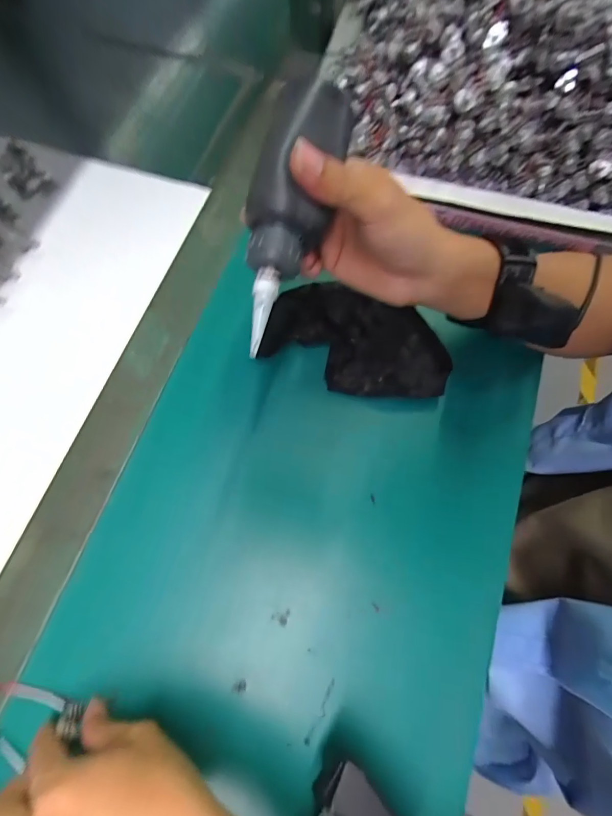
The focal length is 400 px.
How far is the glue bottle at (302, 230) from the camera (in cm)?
21.7
